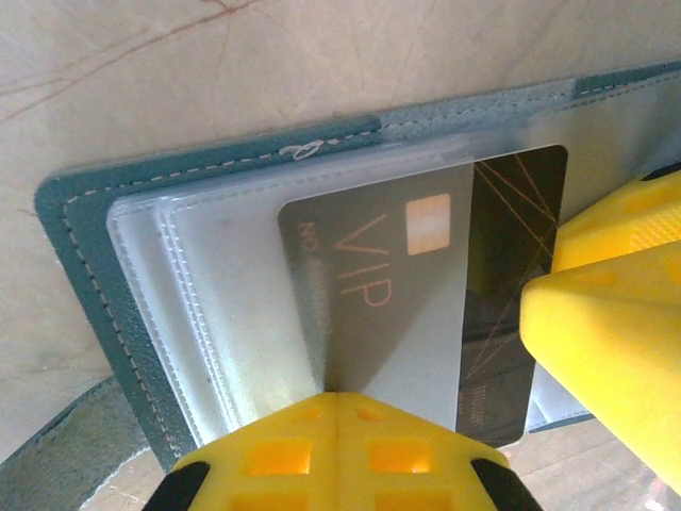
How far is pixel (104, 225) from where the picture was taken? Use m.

The camera is 0.07 meters from pixel (104, 225).

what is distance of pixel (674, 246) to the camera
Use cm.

Close to 7 centimeters.

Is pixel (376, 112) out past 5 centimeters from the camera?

yep

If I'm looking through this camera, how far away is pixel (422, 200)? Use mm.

77 millimeters or so.

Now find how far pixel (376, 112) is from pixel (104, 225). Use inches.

Somewhere around 2 inches.

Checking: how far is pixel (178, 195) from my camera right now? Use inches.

That's 3 inches.

